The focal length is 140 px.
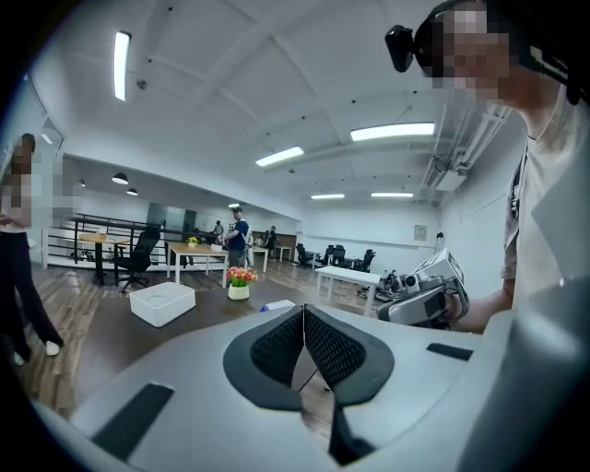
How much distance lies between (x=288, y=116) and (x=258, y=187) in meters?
2.749

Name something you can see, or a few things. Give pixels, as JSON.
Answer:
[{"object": "white box", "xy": [163, 303]}]

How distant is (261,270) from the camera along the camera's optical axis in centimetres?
458.0

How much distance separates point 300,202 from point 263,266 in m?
3.665

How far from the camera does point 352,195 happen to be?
5.495 m

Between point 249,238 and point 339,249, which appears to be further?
point 339,249

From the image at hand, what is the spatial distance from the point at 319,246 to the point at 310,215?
1.606m

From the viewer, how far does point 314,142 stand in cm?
325.5

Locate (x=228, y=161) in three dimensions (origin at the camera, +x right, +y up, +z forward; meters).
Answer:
(-2.226, 2.259, 3.644)

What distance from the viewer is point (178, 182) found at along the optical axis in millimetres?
2665

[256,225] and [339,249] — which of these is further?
[256,225]

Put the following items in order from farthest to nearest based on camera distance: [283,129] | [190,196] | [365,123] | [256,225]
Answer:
[256,225]
[190,196]
[283,129]
[365,123]

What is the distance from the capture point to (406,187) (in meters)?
4.029

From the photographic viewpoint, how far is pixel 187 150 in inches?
103.85

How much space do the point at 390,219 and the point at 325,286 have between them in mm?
3677

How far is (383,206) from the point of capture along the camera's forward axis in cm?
511.7

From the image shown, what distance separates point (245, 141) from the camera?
331.5 cm

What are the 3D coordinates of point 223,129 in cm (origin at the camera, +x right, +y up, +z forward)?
(-207.6, 284.2, 288.3)
